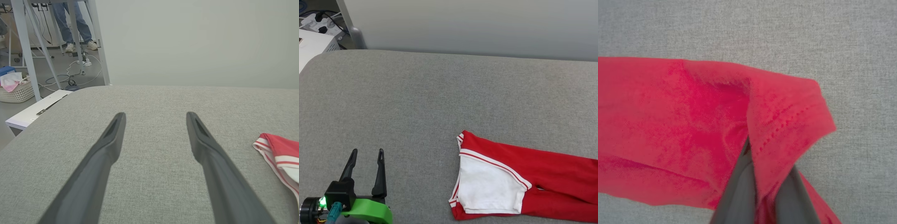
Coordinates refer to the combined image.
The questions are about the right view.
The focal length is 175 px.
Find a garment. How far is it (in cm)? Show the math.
Position in the image: (637, 109)
Opposite edges: (659, 205), (690, 60)
Size in pixels = sqrt((690 - 659)^2 + (205 - 60)^2) = 148 px
Real size: about 13.8 cm
Depth = focal length * real size / size in pixels = 175 * 13.8 / 148 = 16.3 cm
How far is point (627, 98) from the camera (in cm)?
16.6
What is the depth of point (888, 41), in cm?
14.3
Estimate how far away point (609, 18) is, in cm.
18.3
